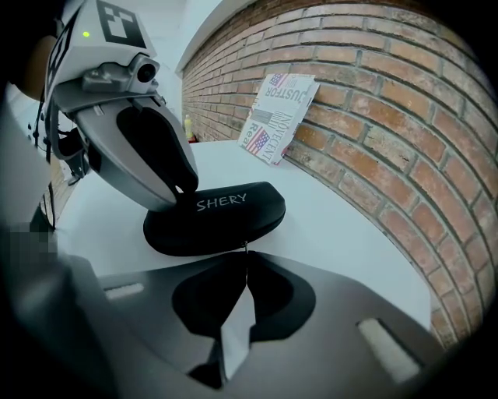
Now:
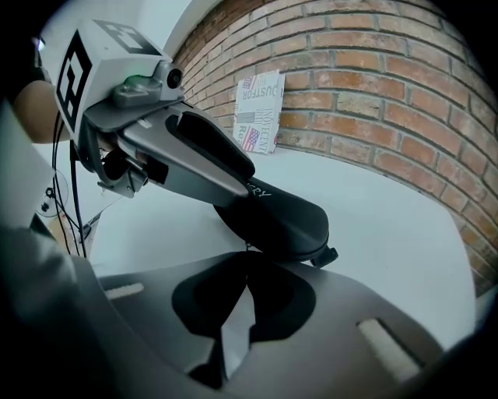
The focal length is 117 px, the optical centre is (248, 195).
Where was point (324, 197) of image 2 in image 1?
[309, 244]
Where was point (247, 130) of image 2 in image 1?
[257, 130]
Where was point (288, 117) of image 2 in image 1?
[306, 131]
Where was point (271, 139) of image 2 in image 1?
[279, 150]
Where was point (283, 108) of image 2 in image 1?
[305, 120]
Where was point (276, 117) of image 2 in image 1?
[293, 127]
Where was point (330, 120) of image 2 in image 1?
[351, 152]
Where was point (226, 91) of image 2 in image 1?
[252, 81]
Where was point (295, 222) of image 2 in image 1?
moved
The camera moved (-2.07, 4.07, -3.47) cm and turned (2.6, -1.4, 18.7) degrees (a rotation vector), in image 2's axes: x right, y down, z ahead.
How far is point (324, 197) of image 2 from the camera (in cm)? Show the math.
In image 1: (309, 244)
Lens distortion: too large to triangulate
Depth ≈ 18.0 cm
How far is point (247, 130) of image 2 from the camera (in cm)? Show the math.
In image 1: (257, 130)
Lens distortion: too large to triangulate
Depth ≈ 36.2 cm
